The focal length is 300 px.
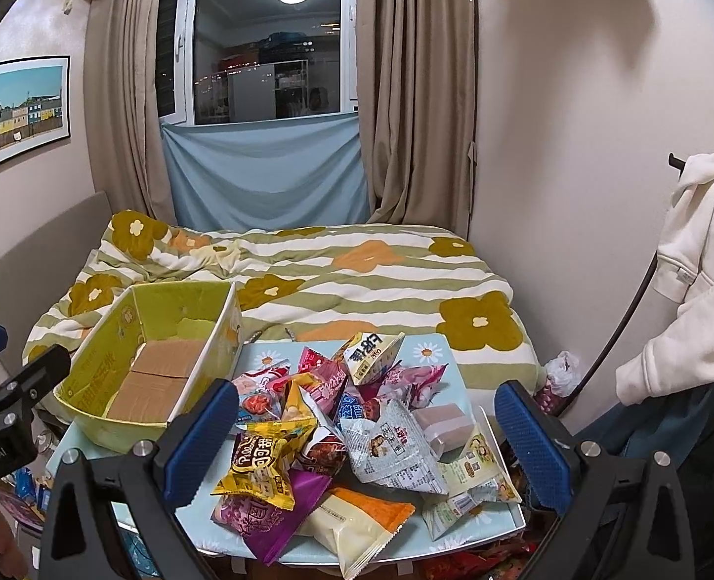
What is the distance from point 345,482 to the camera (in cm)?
31.1

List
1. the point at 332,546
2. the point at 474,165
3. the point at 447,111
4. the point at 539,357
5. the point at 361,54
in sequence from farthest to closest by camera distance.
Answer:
the point at 474,165 > the point at 447,111 > the point at 361,54 > the point at 539,357 > the point at 332,546

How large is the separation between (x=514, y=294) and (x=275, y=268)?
101.6cm

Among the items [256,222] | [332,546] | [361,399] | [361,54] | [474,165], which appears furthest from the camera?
[256,222]

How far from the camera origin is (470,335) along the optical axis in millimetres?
807

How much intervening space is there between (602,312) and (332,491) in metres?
0.879

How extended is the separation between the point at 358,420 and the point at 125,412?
0.411 meters

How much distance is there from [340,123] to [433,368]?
146.5 cm

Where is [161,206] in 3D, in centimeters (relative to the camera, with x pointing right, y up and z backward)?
(-109.4, 46.8, -139.6)

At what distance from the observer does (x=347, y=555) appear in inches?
8.09

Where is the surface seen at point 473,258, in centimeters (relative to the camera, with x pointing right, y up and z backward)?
(47.1, 12.9, -116.9)

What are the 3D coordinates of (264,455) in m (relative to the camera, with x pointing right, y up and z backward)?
(-0.083, -0.146, -0.232)

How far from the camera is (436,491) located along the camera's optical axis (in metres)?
0.244

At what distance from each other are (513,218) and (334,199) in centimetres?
98.2

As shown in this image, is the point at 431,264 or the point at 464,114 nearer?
the point at 431,264

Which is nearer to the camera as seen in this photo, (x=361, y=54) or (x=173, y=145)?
(x=361, y=54)

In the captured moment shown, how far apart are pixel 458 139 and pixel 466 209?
1.337 ft

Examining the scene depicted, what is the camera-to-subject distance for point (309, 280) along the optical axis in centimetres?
105.1

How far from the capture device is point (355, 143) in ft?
5.034

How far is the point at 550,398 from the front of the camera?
0.776 metres

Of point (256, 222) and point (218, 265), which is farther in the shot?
point (256, 222)

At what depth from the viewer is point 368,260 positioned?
117.0 cm

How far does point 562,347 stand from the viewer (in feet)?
2.892
